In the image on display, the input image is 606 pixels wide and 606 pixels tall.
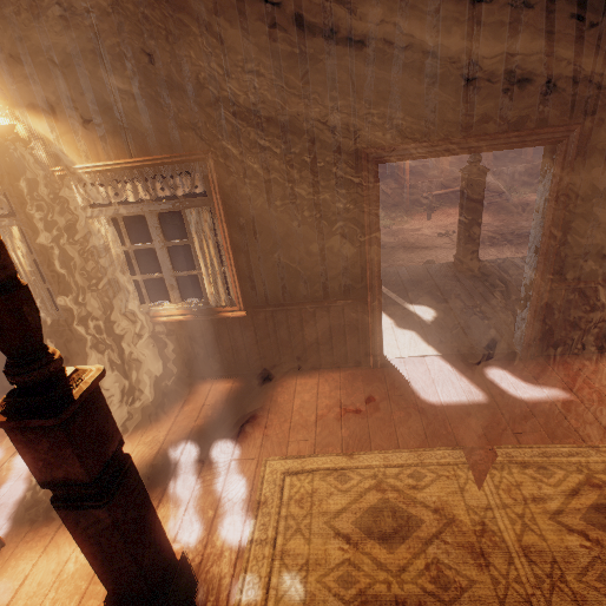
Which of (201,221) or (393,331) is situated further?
(393,331)

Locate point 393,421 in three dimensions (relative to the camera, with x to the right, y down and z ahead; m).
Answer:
(0.85, 1.13, 3.51)

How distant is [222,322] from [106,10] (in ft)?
9.39

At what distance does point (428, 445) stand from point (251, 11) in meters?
3.82

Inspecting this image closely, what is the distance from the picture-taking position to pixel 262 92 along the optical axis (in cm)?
328

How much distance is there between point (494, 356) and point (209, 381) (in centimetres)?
330

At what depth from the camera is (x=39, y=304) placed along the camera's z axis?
4282 mm

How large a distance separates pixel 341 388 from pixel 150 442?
1989 mm

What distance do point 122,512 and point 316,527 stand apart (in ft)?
4.46

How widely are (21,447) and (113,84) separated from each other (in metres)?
3.04

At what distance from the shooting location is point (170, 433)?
3725 mm

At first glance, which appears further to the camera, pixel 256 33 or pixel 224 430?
pixel 224 430

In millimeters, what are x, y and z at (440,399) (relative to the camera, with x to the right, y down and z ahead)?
(1369, 967, 3709)

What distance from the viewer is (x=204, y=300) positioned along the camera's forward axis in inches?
165

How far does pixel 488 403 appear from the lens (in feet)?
11.7

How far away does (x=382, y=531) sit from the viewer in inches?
100

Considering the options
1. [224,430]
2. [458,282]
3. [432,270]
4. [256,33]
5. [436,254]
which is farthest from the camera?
[436,254]

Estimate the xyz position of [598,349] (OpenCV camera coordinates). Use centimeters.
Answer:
(321, 52, 404)

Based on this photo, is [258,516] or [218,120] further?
[218,120]

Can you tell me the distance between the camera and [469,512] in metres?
2.59

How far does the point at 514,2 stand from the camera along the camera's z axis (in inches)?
114

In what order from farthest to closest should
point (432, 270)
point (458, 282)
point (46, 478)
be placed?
point (432, 270)
point (458, 282)
point (46, 478)

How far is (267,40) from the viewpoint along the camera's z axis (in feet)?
10.2
